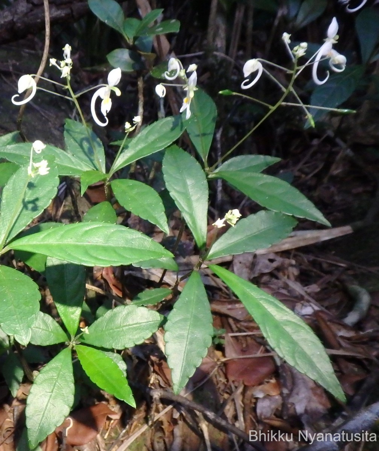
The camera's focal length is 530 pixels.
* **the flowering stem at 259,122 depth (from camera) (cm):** 32.8
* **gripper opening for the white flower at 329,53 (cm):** 1.7
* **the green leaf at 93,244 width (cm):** 2.3
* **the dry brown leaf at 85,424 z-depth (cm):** 38.3
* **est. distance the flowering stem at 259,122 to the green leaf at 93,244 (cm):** 13.2
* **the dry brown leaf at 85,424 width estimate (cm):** 2.4
